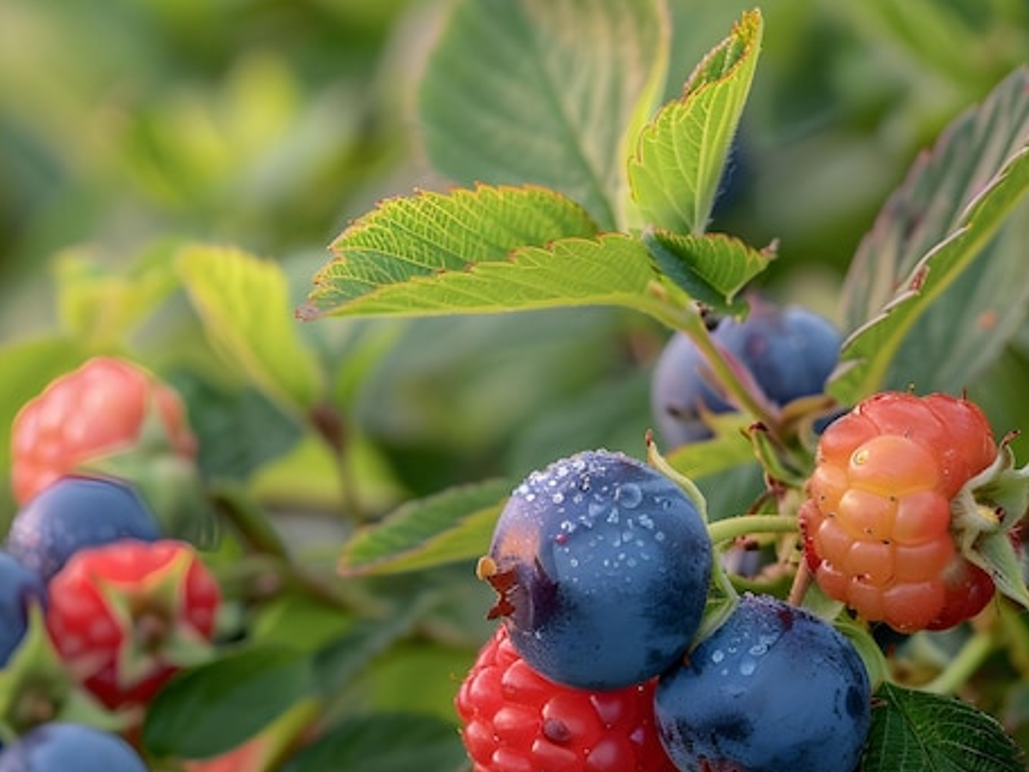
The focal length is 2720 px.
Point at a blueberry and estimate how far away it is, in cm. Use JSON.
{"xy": [599, 572], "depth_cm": 17.7}
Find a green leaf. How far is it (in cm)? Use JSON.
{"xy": [975, 190], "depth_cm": 20.5}
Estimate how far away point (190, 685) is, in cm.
22.6
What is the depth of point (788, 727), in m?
0.18
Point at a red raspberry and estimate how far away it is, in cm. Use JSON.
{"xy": [896, 511], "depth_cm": 18.0}
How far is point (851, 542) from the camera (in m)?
0.18
